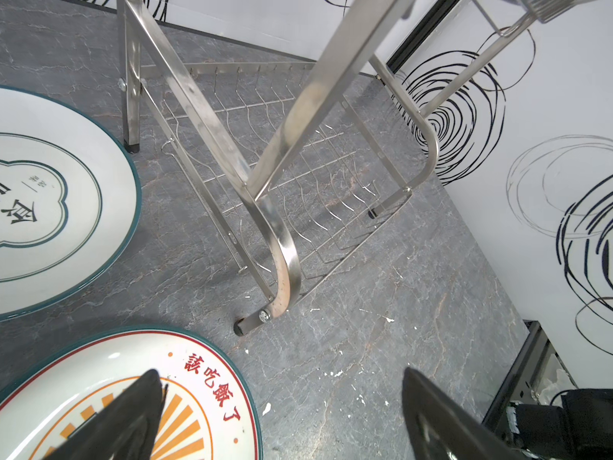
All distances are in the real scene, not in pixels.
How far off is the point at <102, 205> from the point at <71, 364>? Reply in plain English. Around 13.1 cm, point to point.
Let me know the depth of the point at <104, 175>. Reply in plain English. 24.0 cm from the camera.
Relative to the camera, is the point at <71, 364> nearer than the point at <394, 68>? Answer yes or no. Yes.
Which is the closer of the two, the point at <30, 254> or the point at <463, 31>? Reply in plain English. The point at <30, 254> sits closer.
